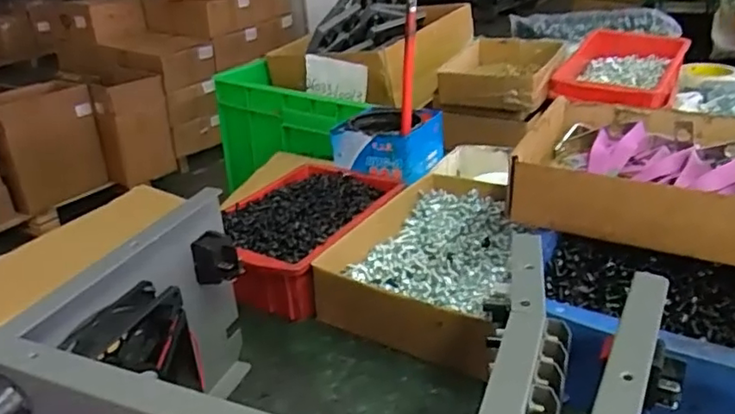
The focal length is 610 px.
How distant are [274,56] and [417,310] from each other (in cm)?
95.3

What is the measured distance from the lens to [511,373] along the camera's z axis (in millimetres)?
232

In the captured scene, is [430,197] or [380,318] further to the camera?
[430,197]

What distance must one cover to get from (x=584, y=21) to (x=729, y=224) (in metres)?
0.835

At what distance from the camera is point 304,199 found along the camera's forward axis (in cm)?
59.9

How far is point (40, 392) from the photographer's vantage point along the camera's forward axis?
0.826 feet

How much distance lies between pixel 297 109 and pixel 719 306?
791mm

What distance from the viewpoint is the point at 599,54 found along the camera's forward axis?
931 mm

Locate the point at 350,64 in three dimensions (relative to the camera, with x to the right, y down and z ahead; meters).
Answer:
(-0.033, -0.276, 1.173)

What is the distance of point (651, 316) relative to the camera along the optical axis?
0.847ft

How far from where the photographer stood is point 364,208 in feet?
1.879

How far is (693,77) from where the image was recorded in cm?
115.8

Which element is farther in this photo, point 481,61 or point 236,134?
point 236,134

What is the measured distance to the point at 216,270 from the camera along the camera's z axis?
0.404 metres

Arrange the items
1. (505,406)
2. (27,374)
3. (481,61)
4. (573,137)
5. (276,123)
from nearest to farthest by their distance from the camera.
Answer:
(505,406)
(27,374)
(573,137)
(481,61)
(276,123)

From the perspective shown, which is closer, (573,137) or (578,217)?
(578,217)

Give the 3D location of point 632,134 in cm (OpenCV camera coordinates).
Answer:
(24.0, -6.6, 55.0)

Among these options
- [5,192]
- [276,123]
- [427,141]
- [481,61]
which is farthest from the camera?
[5,192]

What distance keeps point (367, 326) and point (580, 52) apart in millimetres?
637

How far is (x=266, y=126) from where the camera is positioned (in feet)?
3.768

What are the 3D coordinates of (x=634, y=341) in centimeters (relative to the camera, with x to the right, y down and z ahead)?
(10.8, 5.5, 24.6)

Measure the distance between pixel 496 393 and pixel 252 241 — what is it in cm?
34.4

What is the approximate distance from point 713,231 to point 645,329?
7.76 inches
